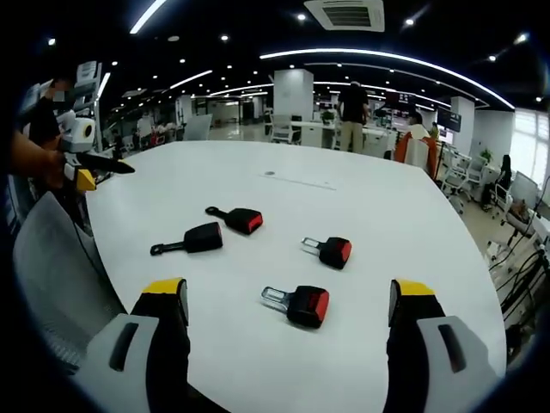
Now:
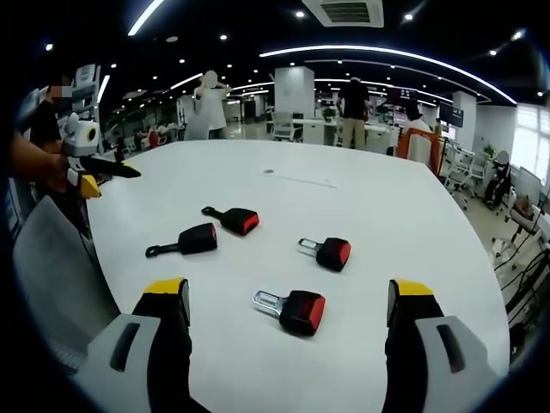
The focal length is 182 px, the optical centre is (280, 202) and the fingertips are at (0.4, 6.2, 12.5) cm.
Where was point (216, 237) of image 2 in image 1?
[221, 235]
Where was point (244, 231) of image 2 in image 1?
[249, 231]
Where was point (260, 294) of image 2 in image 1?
[267, 290]
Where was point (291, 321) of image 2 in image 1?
[298, 314]
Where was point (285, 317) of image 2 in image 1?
[292, 311]
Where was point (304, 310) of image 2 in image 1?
[310, 303]
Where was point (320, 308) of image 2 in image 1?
[325, 302]
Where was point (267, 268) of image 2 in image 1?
[272, 265]
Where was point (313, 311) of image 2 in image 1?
[318, 305]
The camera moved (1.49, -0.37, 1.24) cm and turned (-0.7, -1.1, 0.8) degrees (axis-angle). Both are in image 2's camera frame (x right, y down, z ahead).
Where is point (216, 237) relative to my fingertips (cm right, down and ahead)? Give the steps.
In image 1: (221, 235)
Lens distortion: small
With the camera's turn undone = (221, 235) rotated by (0.7, 1.1, -0.8) degrees = (225, 233)
Shift in x = 225 - 216 = 9 px, too small to triangulate
Depth ≈ 34.1 cm
Right of the camera ≈ -12.9 cm
Down from the camera ≈ 6.8 cm
From the fingertips = (right, down, depth) - fingertips = (-12.9, 6.8, 34.1) - (0.4, 6.2, 12.5) = (-13.3, 0.6, 21.6) cm
Between the fingers? no
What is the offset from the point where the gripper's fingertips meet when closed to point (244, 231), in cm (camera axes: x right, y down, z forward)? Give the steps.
In image 1: (249, 231)
Lens distortion: small
With the camera's turn undone = (249, 231) rotated by (0.7, 1.1, -0.8) degrees = (253, 229)
Shift in x = 253 - 244 = 9 px, too small to triangulate
Depth ≈ 34.6 cm
Right of the camera ≈ -7.1 cm
Down from the camera ≈ 5.7 cm
From the fingertips = (right, down, depth) - fingertips = (-7.1, 5.7, 34.6) - (0.4, 6.2, 12.5) = (-7.5, -0.5, 22.1) cm
Between the fingers? no
